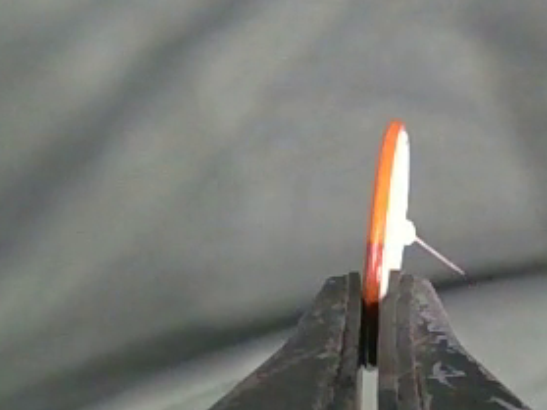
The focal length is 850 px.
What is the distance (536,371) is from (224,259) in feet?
0.38

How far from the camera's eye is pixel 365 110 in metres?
0.30

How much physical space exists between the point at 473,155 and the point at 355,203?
47 mm

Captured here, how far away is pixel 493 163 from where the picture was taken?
0.991 ft

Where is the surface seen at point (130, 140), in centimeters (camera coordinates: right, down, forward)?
(-4.6, -2.1, 28.7)

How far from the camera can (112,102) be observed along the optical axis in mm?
287

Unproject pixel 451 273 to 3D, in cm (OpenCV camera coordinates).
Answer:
(6.5, 2.5, 29.8)

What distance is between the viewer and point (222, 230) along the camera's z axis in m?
0.29

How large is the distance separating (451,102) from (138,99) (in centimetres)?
11.0

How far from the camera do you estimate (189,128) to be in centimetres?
29.0

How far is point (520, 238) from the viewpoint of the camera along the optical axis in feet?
0.99

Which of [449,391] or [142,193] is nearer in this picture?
[449,391]

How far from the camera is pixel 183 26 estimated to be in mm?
290

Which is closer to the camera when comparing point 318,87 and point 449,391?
point 449,391

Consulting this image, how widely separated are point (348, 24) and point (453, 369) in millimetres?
219

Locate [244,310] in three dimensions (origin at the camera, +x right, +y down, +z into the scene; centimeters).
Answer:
(-0.9, 3.6, 28.9)

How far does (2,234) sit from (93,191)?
30mm

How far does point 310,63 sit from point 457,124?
58 mm

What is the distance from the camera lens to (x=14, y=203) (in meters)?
0.28

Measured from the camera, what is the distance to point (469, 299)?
0.940 feet
